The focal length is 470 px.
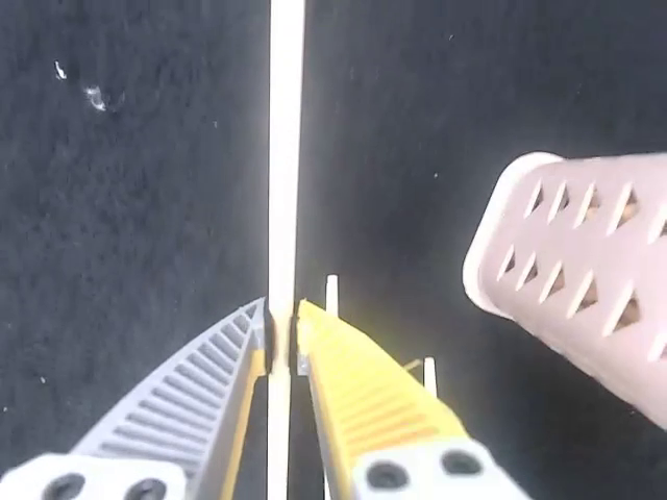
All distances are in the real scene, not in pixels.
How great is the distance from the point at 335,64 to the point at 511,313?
0.12 metres

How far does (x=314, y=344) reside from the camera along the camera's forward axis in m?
0.12

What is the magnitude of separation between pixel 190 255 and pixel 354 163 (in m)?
0.08

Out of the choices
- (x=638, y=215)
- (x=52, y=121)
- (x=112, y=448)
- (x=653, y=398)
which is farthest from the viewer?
(x=52, y=121)

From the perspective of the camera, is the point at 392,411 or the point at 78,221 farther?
the point at 78,221

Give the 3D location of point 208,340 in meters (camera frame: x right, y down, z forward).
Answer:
(-0.027, 0.023, 0.112)

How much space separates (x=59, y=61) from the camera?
177 mm

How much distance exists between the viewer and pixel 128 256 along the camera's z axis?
7.56 inches

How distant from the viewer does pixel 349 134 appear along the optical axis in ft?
0.61

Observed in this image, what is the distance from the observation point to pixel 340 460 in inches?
3.22

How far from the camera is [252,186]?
0.620 feet

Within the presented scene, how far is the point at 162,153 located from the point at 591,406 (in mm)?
218

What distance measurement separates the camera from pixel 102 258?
0.19 m

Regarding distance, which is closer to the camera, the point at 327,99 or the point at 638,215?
the point at 638,215

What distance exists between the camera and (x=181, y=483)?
68 mm

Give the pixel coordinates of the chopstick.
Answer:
(285, 156)

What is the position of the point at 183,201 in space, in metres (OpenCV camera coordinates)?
(-0.055, -0.017, 0.189)

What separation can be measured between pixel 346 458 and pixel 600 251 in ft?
0.33
